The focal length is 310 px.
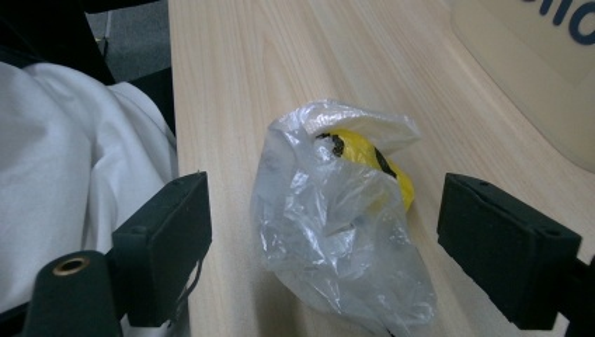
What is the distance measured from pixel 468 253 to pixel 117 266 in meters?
0.086

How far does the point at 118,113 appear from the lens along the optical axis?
21.1 centimetres

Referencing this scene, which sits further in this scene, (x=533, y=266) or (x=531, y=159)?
(x=531, y=159)

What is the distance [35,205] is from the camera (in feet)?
0.503

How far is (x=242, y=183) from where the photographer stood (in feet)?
0.517

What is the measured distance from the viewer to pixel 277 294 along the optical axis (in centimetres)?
12.9

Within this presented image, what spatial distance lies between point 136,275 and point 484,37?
196 mm

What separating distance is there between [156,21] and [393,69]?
4.714 ft

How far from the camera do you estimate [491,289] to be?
0.244 ft

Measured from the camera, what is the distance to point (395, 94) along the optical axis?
174 millimetres

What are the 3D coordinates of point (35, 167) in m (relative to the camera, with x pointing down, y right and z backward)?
(0.000, -0.140, -0.162)

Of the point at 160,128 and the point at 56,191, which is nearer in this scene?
the point at 56,191

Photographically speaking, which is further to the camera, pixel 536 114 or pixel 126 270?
pixel 536 114

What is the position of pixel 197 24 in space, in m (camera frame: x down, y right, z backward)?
(-0.109, -0.076, -0.230)

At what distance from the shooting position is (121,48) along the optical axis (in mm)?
1252

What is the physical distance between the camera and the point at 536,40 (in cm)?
13.6

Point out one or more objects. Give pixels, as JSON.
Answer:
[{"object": "crumpled clear plastic bag", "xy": [344, 216]}]

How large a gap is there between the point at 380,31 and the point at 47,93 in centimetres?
22.9
